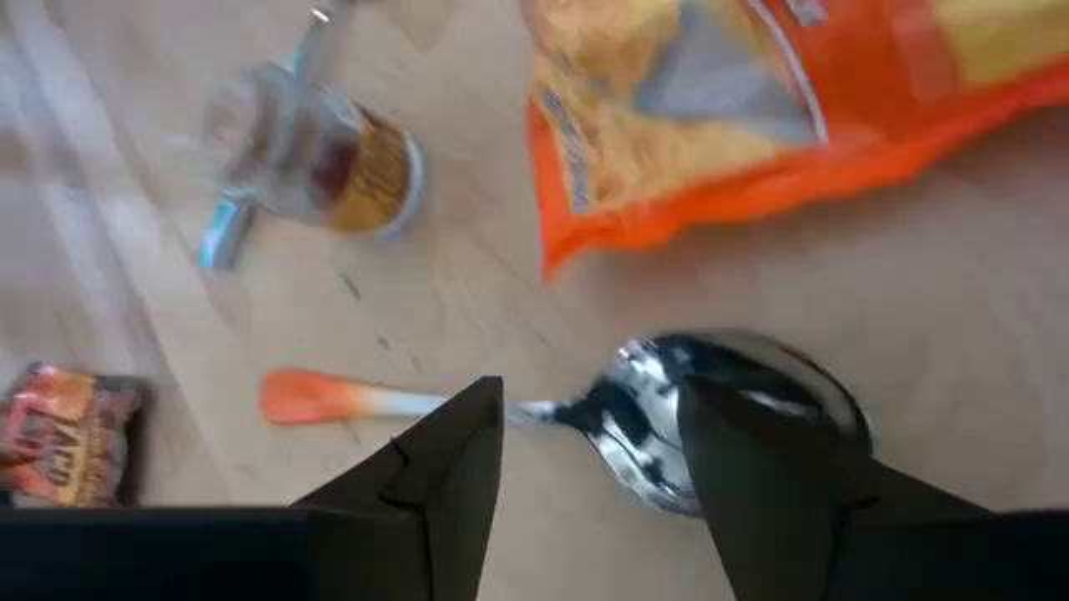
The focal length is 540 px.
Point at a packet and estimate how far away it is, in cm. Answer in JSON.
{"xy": [725, 109], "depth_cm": 10.6}
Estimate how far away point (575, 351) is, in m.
0.141
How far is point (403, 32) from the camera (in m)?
0.188
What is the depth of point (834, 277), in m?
0.113
